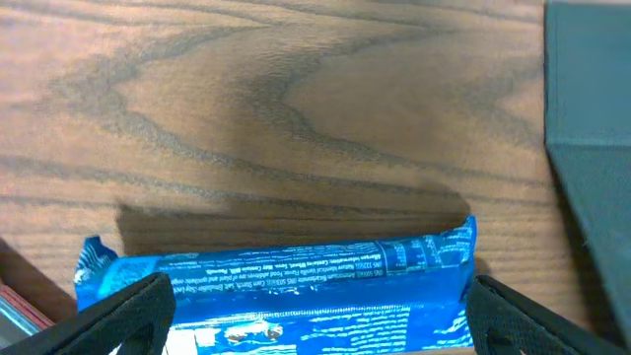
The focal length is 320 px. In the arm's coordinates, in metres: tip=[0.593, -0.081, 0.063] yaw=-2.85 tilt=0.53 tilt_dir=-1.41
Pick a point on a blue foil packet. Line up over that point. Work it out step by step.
Blue foil packet: at (286, 281)
Going straight down, the gripper lands at: (310, 272)
Gap right in the picture ~ -0.009 m
Gap up in the picture ~ -0.002 m
Picture right, in the arm's axes = (cos(yaw), sin(yaw)) = (cos(-2.85), sin(-2.85)) = (-0.958, -0.287)
Picture up, in the arm's axes = (-sin(yaw), cos(yaw)) = (0.287, -0.958)
Move = gap right * picture right + gap up * picture up = -0.009 * (-0.958, -0.287) + (-0.002) * (0.287, -0.958) = (0.008, 0.004) m
New position = tip + move = (0.593, -0.081) + (0.008, 0.004) = (0.601, -0.077) m
Distance to move = sqrt(0.008**2 + 0.004**2) = 0.009 m
Lined up before the move (within 0.02 m)? 0.009 < 0.02, so yes
